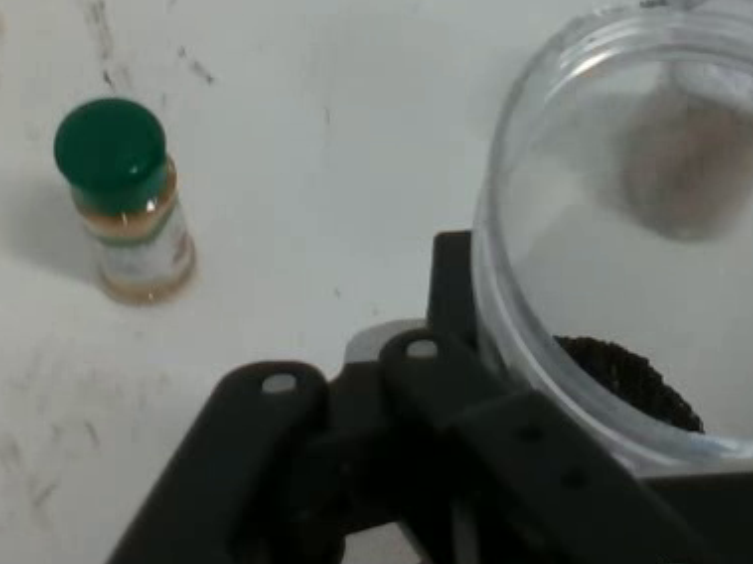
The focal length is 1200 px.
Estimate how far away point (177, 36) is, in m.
0.553
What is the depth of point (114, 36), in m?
0.550
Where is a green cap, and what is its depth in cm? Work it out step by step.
Location: (110, 145)
Opposite edges: (110, 98), (110, 213)
Size in the image = 213 - 98 = 115 px
True size ≈ 4.0 cm
Distance = focal length · true size / size in the image = 1200 · 4.0 / 115 = 41.7 cm
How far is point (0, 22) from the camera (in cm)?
54.8
